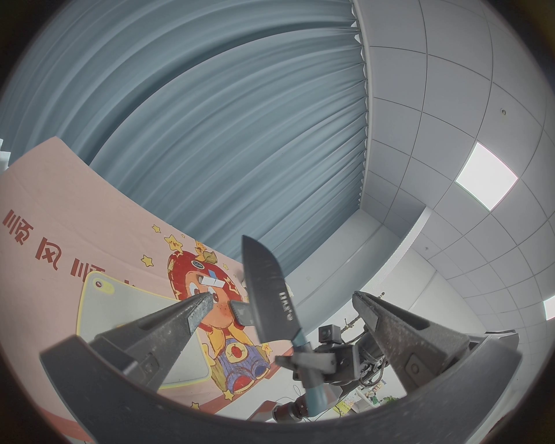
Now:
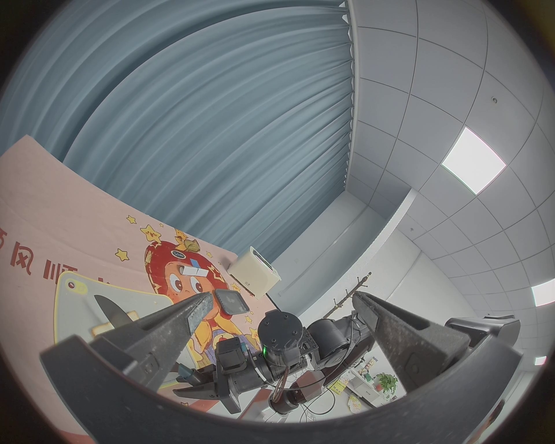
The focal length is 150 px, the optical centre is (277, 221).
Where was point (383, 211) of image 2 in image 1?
[398, 230]
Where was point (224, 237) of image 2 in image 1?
[239, 250]
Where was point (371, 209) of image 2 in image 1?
[385, 227]
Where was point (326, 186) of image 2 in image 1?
[340, 204]
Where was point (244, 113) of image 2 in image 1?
[263, 133]
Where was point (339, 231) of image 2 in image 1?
[352, 250]
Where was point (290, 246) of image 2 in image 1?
[303, 263]
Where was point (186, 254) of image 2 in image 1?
[204, 264]
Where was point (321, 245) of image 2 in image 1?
[334, 263]
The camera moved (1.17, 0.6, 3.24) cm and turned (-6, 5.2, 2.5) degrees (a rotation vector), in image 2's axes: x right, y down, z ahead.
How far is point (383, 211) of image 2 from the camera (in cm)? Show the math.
In image 1: (398, 230)
Lens distortion: too large to triangulate
Estimated depth ≈ 270.8 cm
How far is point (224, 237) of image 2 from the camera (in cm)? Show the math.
In image 1: (239, 250)
Lens distortion: small
With the camera's turn undone = (239, 250) rotated by (6, -5.2, -2.5) degrees = (226, 236)
Parallax in x = 226 - 224 = 2 px, too small to triangulate
Estimated depth ≈ 165.7 cm
